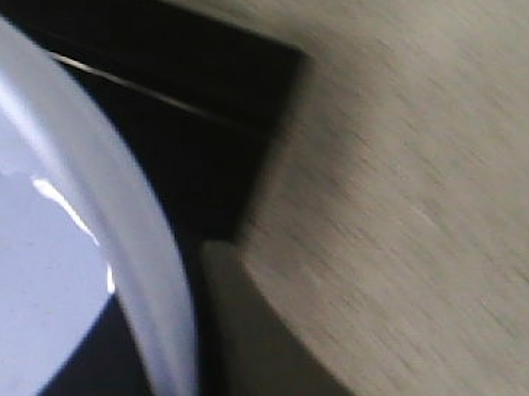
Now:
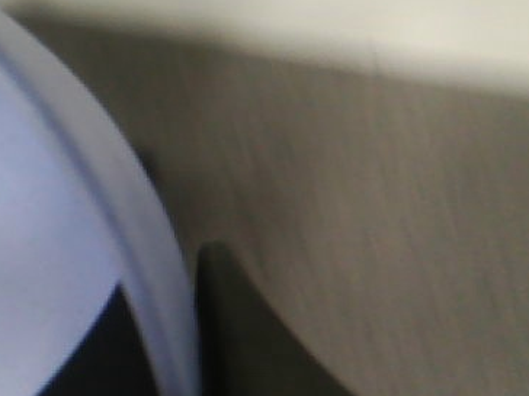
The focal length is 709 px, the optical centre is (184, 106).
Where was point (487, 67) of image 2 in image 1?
out of view
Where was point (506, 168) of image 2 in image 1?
out of view
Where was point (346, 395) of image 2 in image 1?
on the gripper
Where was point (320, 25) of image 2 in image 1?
out of view
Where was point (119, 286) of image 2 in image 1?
on the gripper
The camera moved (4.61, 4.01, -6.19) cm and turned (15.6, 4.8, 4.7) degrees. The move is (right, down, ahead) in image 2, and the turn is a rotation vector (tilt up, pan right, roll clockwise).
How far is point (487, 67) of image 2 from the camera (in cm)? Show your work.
In image 1: out of view, so can't triangulate
Estimated depth ≈ 41.6 cm
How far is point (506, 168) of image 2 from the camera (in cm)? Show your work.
In image 1: out of view, so can't triangulate
Estimated depth ≈ 38.1 cm
